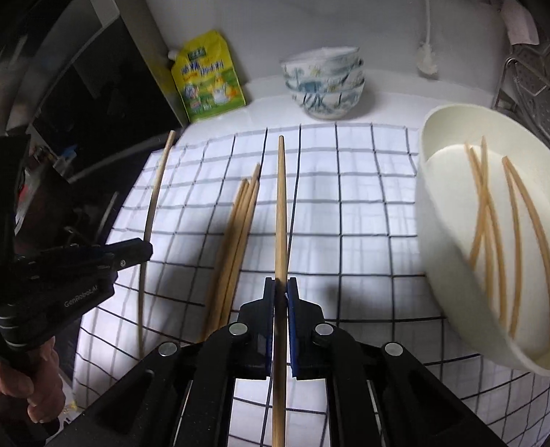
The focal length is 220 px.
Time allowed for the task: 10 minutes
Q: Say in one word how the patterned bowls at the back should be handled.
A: Carefully
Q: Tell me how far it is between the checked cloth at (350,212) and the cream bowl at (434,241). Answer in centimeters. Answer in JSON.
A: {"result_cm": 9.9}
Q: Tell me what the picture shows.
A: Black gripper parts are seen over a checked cloth with wooden sticks, next to a large white bowl holding more sticks, with stacked patterned bowls and a yellow-green packet behind.
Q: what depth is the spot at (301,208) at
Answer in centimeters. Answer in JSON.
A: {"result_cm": 22.8}
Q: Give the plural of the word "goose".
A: Geese
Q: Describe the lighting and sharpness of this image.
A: The scene is evenly lit and mostly clear, with a slight softness in places.
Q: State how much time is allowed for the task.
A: The time allowed is 10 minutes.
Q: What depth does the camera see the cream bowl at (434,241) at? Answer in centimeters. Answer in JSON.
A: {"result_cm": 12.1}
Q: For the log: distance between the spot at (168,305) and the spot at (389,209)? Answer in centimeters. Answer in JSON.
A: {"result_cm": 24.7}
